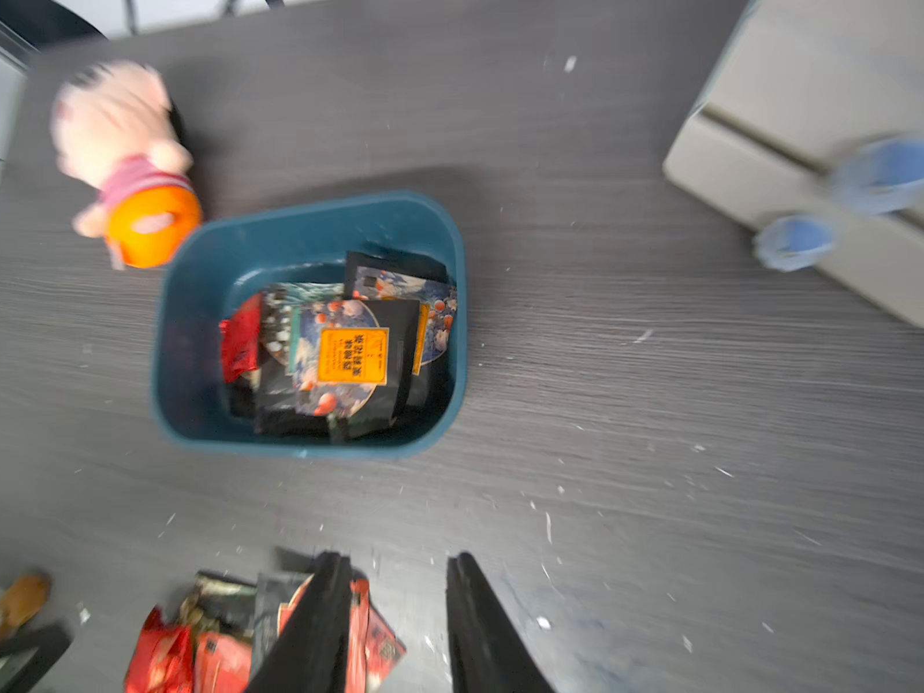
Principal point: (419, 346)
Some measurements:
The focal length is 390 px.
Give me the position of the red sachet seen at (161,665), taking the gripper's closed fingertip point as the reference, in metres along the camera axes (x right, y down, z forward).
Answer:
(-0.191, 0.176, 0.201)
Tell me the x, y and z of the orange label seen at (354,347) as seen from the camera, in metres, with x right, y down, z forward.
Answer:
(-0.040, 0.000, 0.273)
